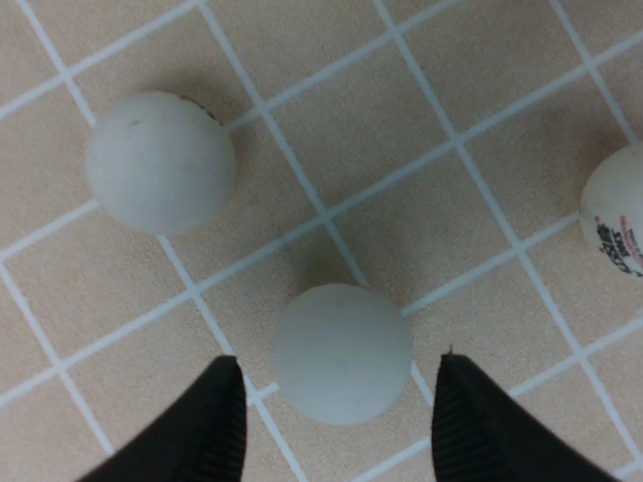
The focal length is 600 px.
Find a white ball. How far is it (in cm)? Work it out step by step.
Pixel: (158, 149)
Opposite edges: (86, 159), (234, 167)
Size in the image = sqrt((234 - 86)**2 + (167 - 159)**2) = 148 px
True size ~ 3.8 cm
Depth = focal length * true size / size in the image = 600 * 3.8 / 148 = 15.4 cm
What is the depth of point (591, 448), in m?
0.194
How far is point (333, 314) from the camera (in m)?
0.161
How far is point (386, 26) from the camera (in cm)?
19.1
